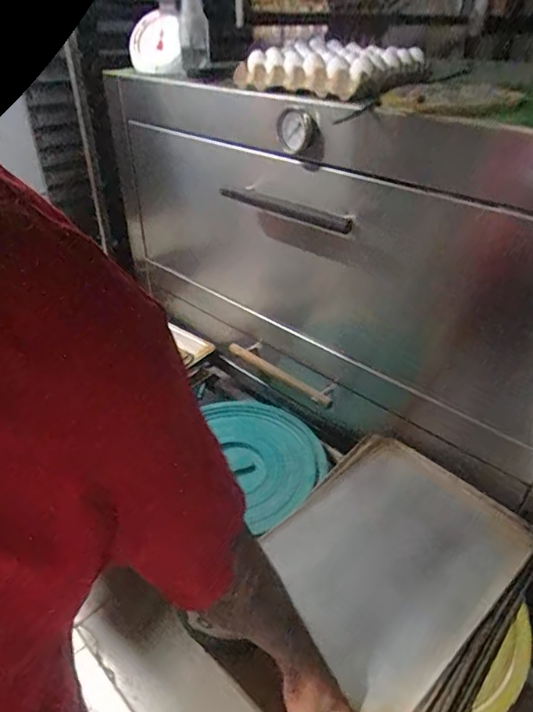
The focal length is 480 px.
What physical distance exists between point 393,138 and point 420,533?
2.458ft

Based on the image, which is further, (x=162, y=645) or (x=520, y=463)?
(x=162, y=645)

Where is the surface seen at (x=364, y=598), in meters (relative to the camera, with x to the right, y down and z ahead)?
(0.195, 0.481, 0.947)

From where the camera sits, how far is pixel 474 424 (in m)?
0.910

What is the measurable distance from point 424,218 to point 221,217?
22.50 inches

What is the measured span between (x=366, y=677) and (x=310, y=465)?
494 millimetres

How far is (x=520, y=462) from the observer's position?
0.883m

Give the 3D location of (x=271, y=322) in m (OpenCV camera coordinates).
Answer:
(0.013, -0.084, 1.200)

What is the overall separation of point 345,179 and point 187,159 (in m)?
0.532

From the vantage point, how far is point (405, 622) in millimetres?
904

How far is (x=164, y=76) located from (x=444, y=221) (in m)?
0.824

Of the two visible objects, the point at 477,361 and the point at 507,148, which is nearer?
the point at 507,148

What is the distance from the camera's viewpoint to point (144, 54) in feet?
3.896

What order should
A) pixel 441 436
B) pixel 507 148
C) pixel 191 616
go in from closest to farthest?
pixel 507 148 → pixel 441 436 → pixel 191 616

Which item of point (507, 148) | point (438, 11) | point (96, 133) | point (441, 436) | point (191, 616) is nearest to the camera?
point (507, 148)

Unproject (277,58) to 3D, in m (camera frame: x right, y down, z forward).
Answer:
(0.021, -0.585, 0.936)

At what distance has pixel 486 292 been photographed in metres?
0.772

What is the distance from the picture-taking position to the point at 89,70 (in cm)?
126.3

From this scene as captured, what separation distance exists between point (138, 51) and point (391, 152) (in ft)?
2.506

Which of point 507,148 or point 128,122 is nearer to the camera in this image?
point 507,148

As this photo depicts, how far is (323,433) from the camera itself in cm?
123.7

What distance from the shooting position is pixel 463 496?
949 millimetres

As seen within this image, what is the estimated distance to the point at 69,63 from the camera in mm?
1283
